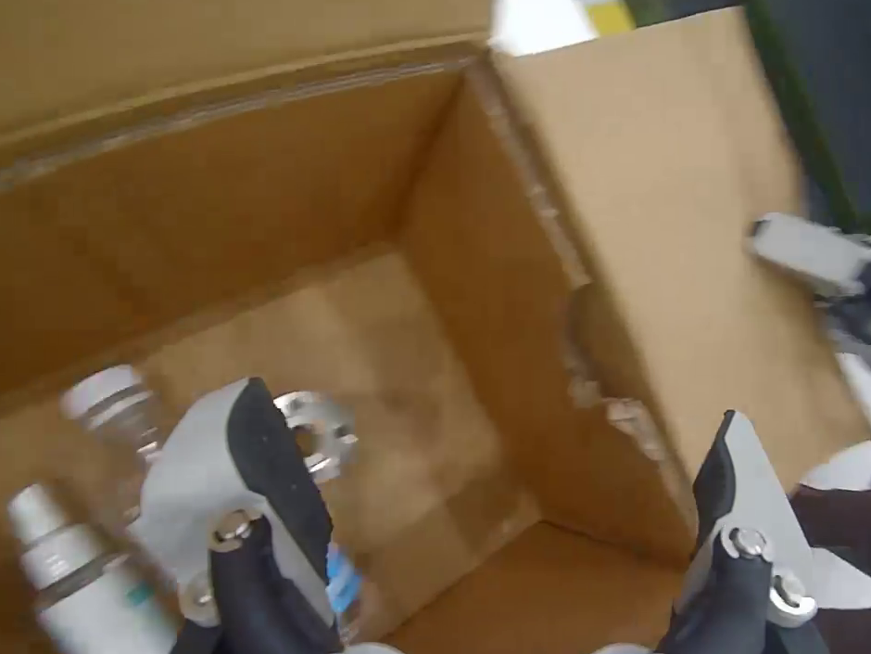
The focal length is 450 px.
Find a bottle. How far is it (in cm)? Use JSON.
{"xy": [107, 622], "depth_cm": 19.0}
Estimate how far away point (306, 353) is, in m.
0.271
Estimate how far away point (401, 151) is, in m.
0.204
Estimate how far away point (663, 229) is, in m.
0.192
